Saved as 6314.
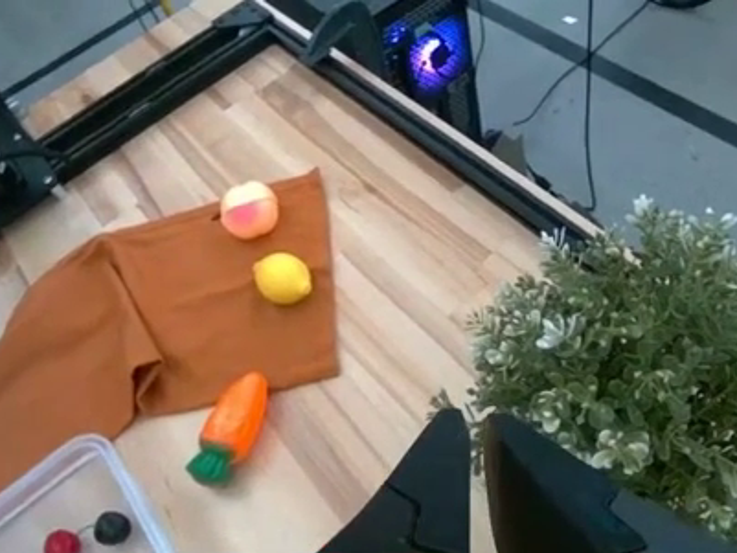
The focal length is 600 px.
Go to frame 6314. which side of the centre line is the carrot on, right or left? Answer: left
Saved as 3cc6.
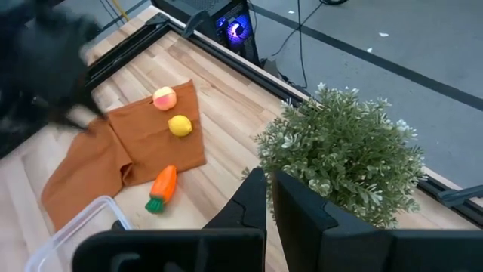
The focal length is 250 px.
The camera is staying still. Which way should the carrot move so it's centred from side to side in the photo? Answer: right
